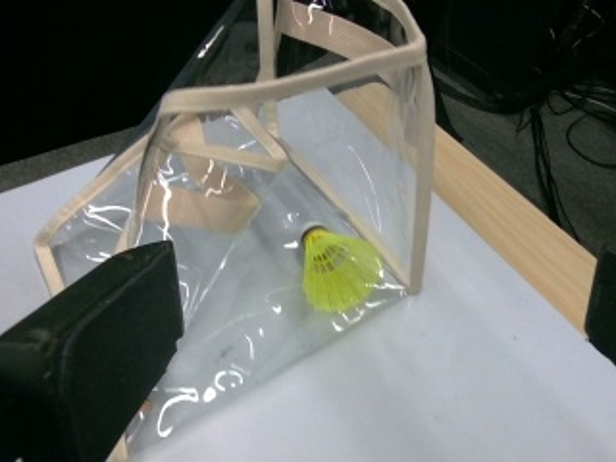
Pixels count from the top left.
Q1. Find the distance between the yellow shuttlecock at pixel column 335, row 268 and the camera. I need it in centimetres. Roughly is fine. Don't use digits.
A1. thirty-four centimetres

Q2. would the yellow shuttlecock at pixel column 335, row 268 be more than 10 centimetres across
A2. no

